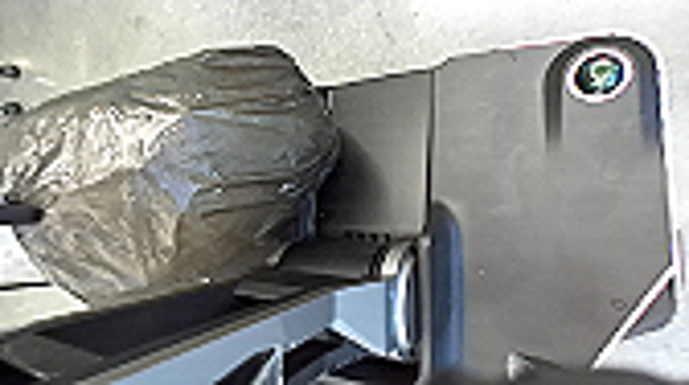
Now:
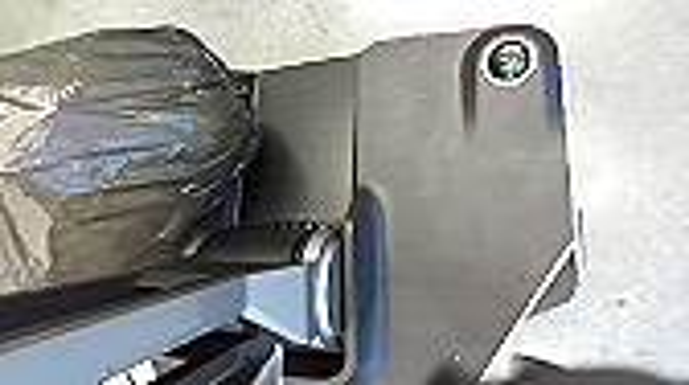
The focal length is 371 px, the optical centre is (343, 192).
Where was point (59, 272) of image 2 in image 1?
[169, 277]
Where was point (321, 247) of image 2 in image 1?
[399, 262]
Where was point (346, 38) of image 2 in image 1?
[416, 47]
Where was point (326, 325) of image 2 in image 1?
[403, 339]
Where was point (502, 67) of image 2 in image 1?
[591, 82]
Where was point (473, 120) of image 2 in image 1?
[557, 137]
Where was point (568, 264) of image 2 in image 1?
[666, 289]
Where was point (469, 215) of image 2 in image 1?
[552, 234]
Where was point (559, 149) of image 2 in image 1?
[657, 169]
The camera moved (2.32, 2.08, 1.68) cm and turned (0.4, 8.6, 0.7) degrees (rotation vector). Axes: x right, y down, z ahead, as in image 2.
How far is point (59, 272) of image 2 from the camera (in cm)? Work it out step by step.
Same point in image 1: (169, 277)
Lens distortion: small
Without the rotation = (169, 277) rotated by (-0.4, -8.6, -0.7) degrees = (96, 290)
Disparity in x = 96 - 59 = 37 px
Pixels from centre = 96 - 343 = -247 px
Depth = (focal length * move right - pixels from centre * move ahead) / disparity = (371 * 2.32 - (-247) * 1.68) / 37 = (860.72 - (-414.96)) / 37 = 1275.68 / 37 = 34.5 cm
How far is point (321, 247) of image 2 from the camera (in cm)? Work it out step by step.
Same point in image 1: (399, 262)
Lens distortion: small
Without the rotation = (399, 262) rotated by (-0.4, -8.6, -0.7) degrees = (344, 264)
Disparity in x = 344 - 321 = 23 px
Pixels from centre = 344 - 343 = 1 px
Depth = (focal length * move right - pixels from centre * move ahead) / disparity = (371 * 2.32 - 1 * 1.68) / 23 = (860.72 - 1.68) / 23 = 859.04 / 23 = 37.3 cm
